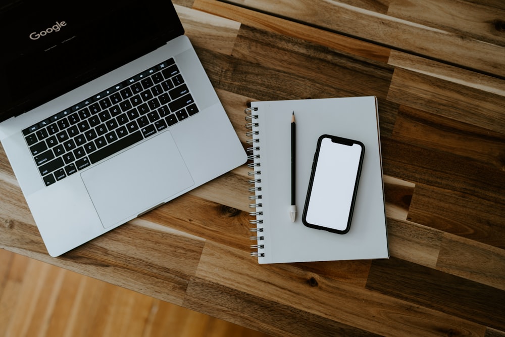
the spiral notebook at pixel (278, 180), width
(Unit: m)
0.206 meters

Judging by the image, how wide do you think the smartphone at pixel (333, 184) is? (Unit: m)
0.073 meters

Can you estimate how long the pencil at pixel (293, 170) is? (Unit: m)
0.171 meters

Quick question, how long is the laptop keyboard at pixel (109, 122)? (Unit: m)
0.264 meters

